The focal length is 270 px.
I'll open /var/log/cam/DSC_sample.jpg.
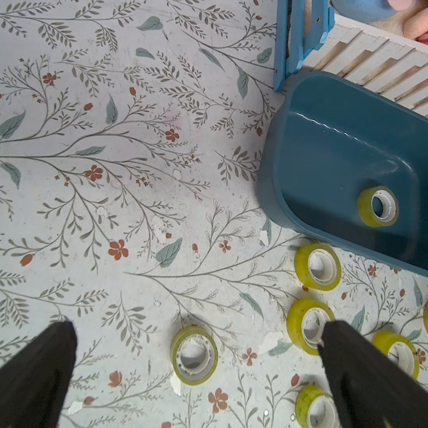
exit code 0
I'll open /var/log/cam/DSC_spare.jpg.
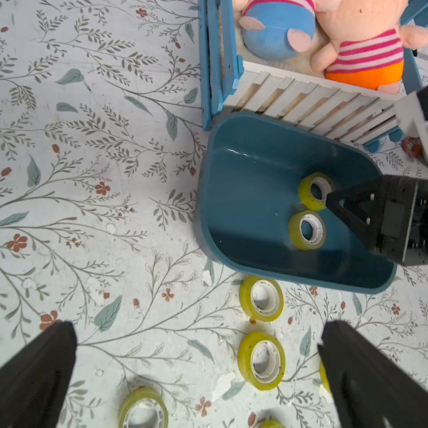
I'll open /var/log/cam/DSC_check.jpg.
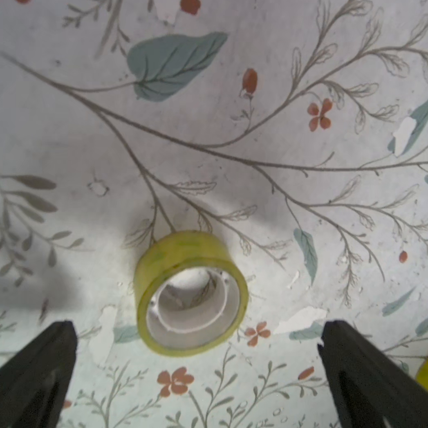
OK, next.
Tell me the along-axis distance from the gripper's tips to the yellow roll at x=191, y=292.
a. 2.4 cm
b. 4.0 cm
a. 2.4 cm

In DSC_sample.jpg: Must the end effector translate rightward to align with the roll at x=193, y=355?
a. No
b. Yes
a. No

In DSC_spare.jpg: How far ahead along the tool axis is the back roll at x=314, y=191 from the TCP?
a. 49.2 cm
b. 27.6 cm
b. 27.6 cm

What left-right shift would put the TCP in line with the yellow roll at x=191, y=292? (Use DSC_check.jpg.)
left: 0.6 cm

